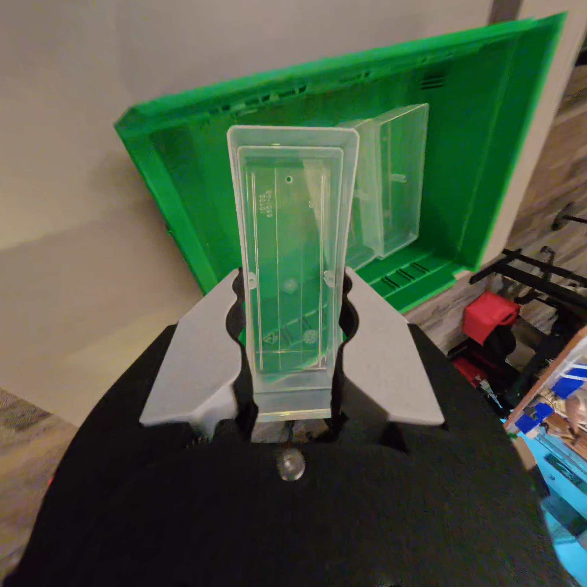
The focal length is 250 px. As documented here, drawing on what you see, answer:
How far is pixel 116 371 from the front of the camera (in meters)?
0.266

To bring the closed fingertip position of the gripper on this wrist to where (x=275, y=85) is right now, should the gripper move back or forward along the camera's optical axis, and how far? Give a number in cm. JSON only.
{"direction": "back", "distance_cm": 3.2}

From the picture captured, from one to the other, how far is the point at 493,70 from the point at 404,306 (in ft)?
0.697

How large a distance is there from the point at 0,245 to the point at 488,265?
2584mm

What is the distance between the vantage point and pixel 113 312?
0.765 ft

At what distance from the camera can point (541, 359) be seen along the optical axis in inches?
68.13

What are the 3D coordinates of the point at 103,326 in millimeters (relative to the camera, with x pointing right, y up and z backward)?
(-182, -32, -235)

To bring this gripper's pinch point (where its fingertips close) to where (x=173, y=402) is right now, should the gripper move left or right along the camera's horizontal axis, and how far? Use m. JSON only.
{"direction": "left", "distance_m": 0.032}

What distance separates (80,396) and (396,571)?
33.7 centimetres

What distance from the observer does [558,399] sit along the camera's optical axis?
224.3 cm

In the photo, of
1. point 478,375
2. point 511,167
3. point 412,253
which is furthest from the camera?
point 478,375

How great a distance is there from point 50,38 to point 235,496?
0.242 m

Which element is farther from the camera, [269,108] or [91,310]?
[91,310]

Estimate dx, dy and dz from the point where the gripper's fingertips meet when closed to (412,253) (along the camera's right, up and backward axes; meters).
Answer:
(0.156, 0.038, -0.172)

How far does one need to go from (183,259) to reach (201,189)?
6.7 centimetres

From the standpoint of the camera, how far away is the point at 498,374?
8.120ft

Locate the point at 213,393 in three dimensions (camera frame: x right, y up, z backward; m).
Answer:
(-0.022, -0.027, -0.066)

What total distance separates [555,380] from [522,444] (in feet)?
3.458

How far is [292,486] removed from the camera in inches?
1.82

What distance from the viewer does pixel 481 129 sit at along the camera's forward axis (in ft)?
0.746

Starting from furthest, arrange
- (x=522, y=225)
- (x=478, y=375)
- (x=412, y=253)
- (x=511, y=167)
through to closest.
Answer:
1. (x=478, y=375)
2. (x=522, y=225)
3. (x=412, y=253)
4. (x=511, y=167)

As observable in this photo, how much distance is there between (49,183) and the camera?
6.68 inches

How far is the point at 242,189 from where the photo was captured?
0.123m

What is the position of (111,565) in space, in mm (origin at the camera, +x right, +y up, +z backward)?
(-28, -41, -38)

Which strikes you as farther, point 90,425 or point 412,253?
point 412,253

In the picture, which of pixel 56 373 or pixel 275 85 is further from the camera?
pixel 56 373

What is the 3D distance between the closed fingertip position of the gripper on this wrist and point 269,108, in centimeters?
14.7
